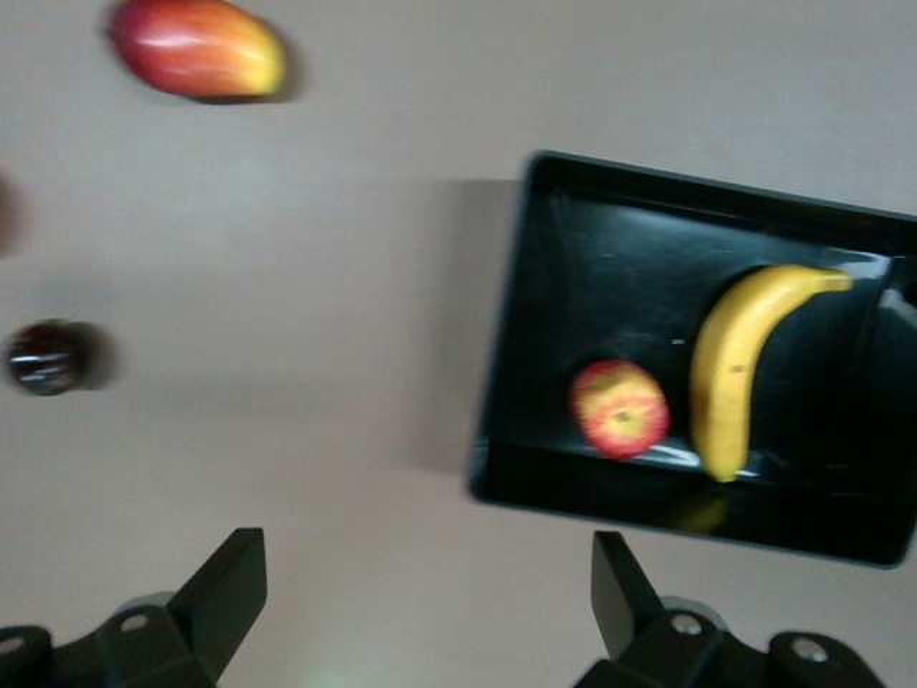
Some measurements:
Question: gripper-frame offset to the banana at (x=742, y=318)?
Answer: Move 22.1 centimeters to the right, 6.3 centimeters up and 26.0 centimeters forward.

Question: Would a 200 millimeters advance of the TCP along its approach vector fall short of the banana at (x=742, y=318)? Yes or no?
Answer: yes

